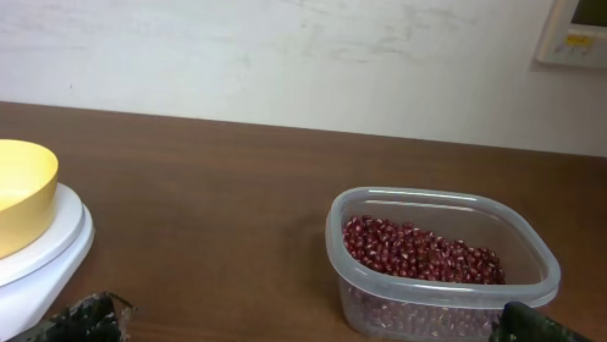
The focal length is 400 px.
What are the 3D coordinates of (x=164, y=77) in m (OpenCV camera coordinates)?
(-0.207, -0.139, 0.594)

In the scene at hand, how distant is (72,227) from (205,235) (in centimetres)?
11.3

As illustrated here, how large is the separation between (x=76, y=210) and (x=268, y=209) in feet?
0.591

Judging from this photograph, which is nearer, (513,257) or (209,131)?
(513,257)

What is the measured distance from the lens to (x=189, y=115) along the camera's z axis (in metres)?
0.622

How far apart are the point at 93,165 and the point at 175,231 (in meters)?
0.172

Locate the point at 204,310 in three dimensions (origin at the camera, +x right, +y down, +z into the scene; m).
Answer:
(-0.076, 0.108, 0.305)

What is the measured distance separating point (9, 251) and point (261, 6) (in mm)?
414

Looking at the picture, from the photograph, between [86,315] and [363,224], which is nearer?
[86,315]

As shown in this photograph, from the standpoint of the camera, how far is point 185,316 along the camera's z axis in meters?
0.298

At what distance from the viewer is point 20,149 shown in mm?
333

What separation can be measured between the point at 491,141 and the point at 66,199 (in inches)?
22.98

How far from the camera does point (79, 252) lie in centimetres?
31.8

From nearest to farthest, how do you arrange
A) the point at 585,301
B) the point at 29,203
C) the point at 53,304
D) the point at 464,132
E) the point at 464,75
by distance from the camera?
the point at 29,203 < the point at 53,304 < the point at 585,301 < the point at 464,75 < the point at 464,132

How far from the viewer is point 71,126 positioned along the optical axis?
1.845ft

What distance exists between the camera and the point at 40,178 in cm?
33.4

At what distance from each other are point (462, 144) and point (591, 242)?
24.2cm

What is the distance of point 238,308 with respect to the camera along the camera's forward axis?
0.310m

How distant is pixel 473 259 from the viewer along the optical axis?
1.072 ft

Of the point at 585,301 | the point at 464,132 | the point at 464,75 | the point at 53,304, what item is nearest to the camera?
the point at 53,304

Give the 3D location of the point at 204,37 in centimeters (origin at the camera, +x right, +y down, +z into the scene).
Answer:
(-14.0, -19.0, 56.5)

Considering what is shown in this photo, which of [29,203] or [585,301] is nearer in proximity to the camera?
[29,203]

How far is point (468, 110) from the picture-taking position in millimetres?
605
